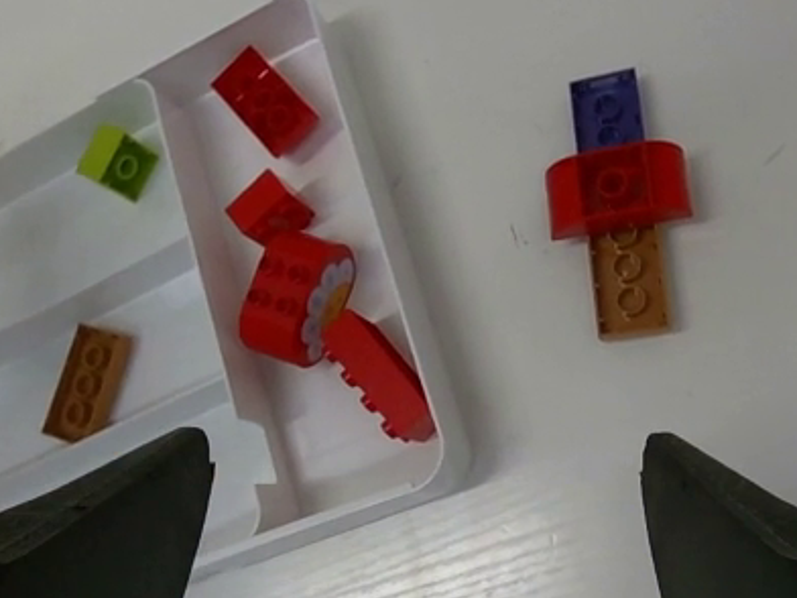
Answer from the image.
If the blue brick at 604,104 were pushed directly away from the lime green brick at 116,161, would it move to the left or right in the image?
Right.
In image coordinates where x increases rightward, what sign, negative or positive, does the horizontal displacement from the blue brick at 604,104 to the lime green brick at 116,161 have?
Negative.
